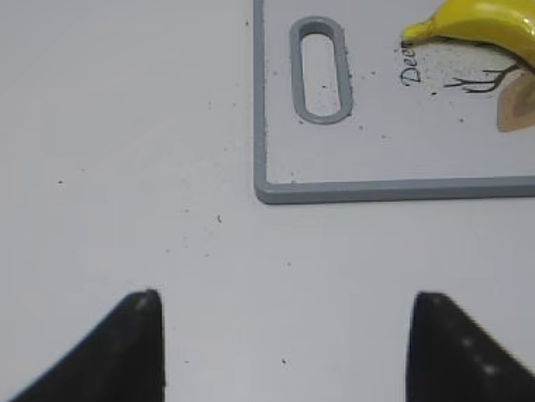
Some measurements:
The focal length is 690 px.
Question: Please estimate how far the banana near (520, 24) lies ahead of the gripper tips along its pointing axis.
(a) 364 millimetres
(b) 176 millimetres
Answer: (a)

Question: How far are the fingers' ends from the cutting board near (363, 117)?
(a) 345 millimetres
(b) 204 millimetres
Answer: (a)

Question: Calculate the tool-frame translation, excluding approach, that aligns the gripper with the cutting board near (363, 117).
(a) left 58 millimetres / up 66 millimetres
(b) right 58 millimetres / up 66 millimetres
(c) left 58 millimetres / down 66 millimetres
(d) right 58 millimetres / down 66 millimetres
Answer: (d)

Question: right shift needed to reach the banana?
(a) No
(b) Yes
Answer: (b)

